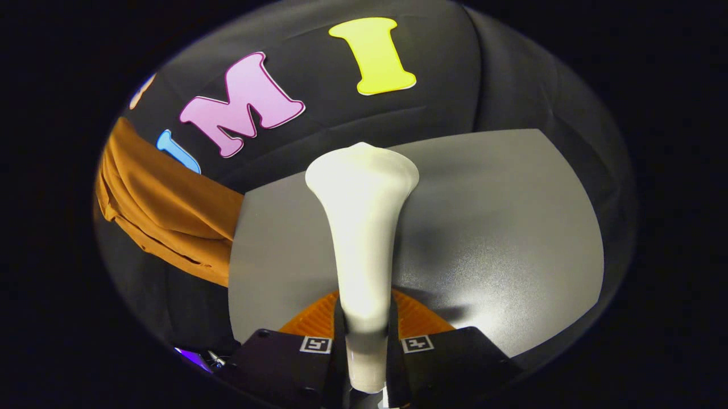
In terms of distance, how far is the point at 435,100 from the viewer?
448 millimetres

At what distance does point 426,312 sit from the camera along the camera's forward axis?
0.320 feet

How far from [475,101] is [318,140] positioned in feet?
1.828

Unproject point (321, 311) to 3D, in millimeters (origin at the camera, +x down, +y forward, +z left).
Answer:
(73, 101, 31)

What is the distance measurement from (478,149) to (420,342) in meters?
0.206

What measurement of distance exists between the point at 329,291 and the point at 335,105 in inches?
20.32

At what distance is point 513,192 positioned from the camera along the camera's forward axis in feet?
0.446

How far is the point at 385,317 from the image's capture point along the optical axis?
10.2cm

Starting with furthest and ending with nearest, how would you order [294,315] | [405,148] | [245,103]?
1. [245,103]
2. [405,148]
3. [294,315]

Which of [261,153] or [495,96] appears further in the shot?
[261,153]

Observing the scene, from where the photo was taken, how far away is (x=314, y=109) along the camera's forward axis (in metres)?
0.434

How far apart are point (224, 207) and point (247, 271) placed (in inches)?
5.25

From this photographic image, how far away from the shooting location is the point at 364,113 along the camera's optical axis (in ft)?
1.563

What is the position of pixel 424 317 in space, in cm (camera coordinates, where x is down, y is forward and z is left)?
(7.3, 9.2, -3.4)

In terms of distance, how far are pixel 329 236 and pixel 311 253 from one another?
2.7 centimetres

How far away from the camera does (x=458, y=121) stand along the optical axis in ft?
1.729

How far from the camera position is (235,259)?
215 millimetres

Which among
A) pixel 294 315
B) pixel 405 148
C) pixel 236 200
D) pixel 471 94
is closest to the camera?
pixel 294 315

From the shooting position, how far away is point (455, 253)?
138 millimetres

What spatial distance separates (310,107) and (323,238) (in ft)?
1.497

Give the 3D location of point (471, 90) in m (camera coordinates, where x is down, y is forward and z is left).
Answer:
(-0.451, 0.397, -0.331)

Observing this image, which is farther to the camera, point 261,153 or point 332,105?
point 261,153

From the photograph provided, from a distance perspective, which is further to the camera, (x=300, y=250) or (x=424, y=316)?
(x=300, y=250)
